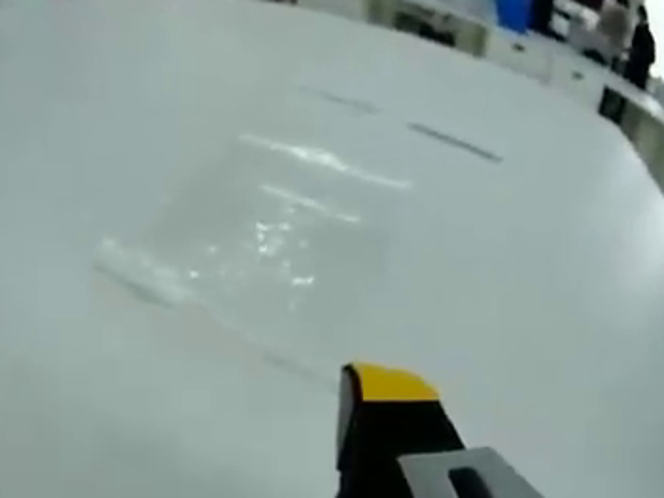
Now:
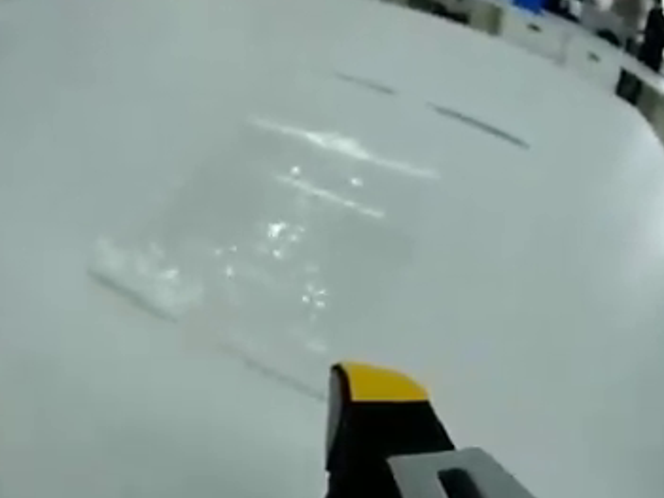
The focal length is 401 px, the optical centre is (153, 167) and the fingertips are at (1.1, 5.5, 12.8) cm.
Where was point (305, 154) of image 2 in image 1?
[290, 166]
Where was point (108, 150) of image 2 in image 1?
[107, 160]
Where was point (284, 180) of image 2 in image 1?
[270, 190]
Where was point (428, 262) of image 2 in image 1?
[406, 265]
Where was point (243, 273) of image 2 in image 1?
[235, 273]
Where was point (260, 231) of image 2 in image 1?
[249, 236]
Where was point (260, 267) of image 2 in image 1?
[251, 268]
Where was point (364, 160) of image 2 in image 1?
[347, 173]
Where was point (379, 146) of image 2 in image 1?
[363, 162]
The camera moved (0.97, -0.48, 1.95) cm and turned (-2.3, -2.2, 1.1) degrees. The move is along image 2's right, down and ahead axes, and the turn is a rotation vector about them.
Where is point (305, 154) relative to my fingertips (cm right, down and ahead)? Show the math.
Same point in image 1: (290, 166)
Lens distortion: small
Without the rotation = (290, 166) rotated by (2.3, 2.2, -1.1) degrees = (307, 147)
Disparity in y = 147 - 154 = -7 px, too small to triangulate
Depth ≈ 29.5 cm
Right of the camera ≈ 11.8 cm
Down from the camera ≈ -1.0 cm
Offset = (right, down, depth) - fingertips = (11.8, -1.0, 29.5) - (1.1, 5.5, 12.8) = (10.7, -6.5, 16.7) cm
Is that point where the fingertips would close? no
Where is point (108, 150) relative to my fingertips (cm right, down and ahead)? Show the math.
Same point in image 1: (107, 160)
Lens distortion: small
Without the rotation = (107, 160) rotated by (2.3, 2.2, -1.1) degrees = (122, 145)
Disparity in x = 122 - 108 = 14 px
Pixels from centre = 122 - 153 = -31 px
Depth = (focal length × move right - pixels from centre × move ahead) / disparity = (401 × 0.97 - (-31) × 1.95) / 14 = (388.97 - (-60.45)) / 14 = 449.42 / 14 = 32.1 cm
Right of the camera = (x - centre x) × depth / focal length = (108 - 153) × 32.1 / 401 = -3.6 cm
Down from the camera = (y - centre y) × depth / focal length = (150 - 167) × 32.1 / 401 = -1.4 cm
Offset = (right, down, depth) - fingertips = (-3.6, -1.4, 32.1) - (1.1, 5.5, 12.8) = (-4.7, -6.9, 19.3) cm
Is that point where the fingertips would close? no
